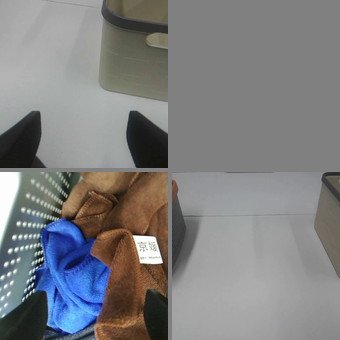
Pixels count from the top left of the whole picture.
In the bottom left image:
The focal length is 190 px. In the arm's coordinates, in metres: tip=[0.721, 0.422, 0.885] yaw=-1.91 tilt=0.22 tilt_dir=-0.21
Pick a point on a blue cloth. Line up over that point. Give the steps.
Blue cloth: pixel (73, 270)
Spot straight below the gripper: (95, 275)
Offset right in the image ≈ -0.021 m
Offset up in the image ≈ 0.008 m
Image right, in the arm's axes = (cos(yaw), sin(yaw)) = (cos(-1.91), sin(-1.91)) = (-0.333, -0.943)
Image up, in the arm's axes = (-sin(yaw), cos(yaw)) = (0.943, -0.333)
Move = offset right · image right + offset up · image up = -0.021 · (-0.333, -0.943) + 0.008 · (0.943, -0.333) = (0.015, 0.017) m
New position = tip + move = (0.721, 0.422) + (0.015, 0.017) = (0.736, 0.439) m
Length of the move = √(0.015² + 0.017²) = 0.023 m
Lined up before the move (within 0.02 m)? 0.023 ≥ 0.02, so no
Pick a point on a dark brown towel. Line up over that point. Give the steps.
Dark brown towel: pixel (160, 214)
Spot straight below the gripper: (95, 275)
Offset right in the image ≈ 0.062 m
Offset up in the image ≈ 0.063 m
Image right, in the arm's axes = (cos(yaw), sin(yaw)) = (cos(-1.91), sin(-1.91)) = (-0.333, -0.943)
Image up, in the arm's axes = (-sin(yaw), cos(yaw)) = (0.943, -0.333)
Move = offset right · image right + offset up · image up = 0.062 · (-0.333, -0.943) + 0.063 · (0.943, -0.333) = (0.039, -0.079) m
New position = tip + move = (0.721, 0.422) + (0.039, -0.079) = (0.760, 0.343) m
Length of the move = √(0.039² + (-0.079)²) = 0.088 m
Lined up before the move (within 0.02 m)? 0.088 ≥ 0.02, so no
